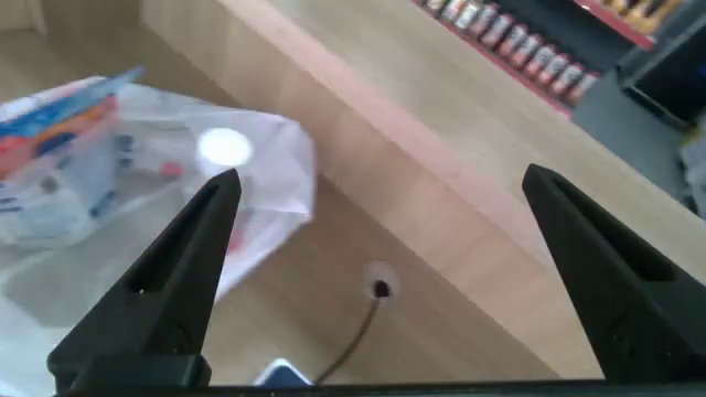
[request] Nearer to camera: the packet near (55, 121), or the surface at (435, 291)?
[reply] packet near (55, 121)
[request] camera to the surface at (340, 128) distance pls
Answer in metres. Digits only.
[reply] 0.47
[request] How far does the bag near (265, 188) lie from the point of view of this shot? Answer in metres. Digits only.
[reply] 0.30
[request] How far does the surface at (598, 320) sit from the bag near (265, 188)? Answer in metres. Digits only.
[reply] 0.26
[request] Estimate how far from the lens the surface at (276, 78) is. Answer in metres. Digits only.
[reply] 0.48
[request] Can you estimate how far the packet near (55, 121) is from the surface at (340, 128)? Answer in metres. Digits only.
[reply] 0.29
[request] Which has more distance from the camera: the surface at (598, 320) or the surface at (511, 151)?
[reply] surface at (511, 151)
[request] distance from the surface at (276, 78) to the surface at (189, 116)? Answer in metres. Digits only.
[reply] 0.16
